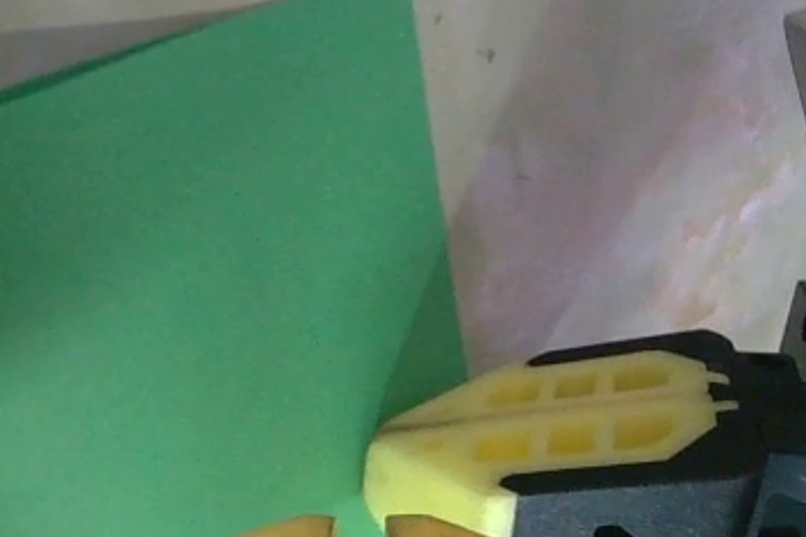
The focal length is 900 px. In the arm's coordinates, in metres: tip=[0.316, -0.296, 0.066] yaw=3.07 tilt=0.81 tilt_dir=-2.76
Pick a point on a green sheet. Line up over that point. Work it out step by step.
Green sheet: at (160, 258)
Going straight down, the gripper lands at: (120, 370)
Offset right in the image ≈ 0.007 m
Offset up in the image ≈ 0.017 m
Image right, in the arm's axes = (cos(yaw), sin(yaw)) = (cos(3.07), sin(3.07)) = (-0.997, 0.072)
Image up, in the arm's axes = (-sin(yaw), cos(yaw)) = (-0.072, -0.997)
Move = offset right × image right + offset up × image up = 0.007 × (-0.997, 0.072) + 0.017 × (-0.072, -0.997) = (-0.008, -0.016) m
New position = tip + move = (0.316, -0.296) + (-0.008, -0.016) = (0.308, -0.312) m
Distance to move = √((-0.008)² + (-0.016)²) = 0.018 m
Lined up before moving (within 0.02 m)? 0.018 < 0.02, so yes
